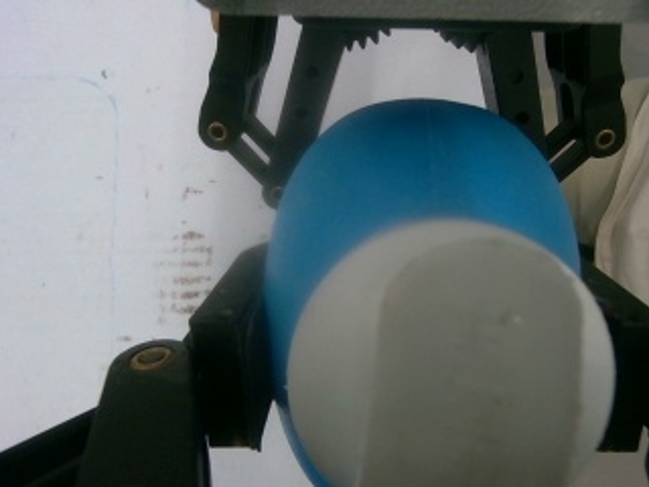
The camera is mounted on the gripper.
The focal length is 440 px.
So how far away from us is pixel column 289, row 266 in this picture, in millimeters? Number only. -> 79
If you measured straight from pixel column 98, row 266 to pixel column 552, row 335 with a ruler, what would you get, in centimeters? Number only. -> 36.3
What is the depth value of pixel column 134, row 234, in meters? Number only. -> 0.354
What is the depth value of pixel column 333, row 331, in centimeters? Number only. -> 6.2
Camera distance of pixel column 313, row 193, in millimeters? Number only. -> 80
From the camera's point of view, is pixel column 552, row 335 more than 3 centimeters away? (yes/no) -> yes
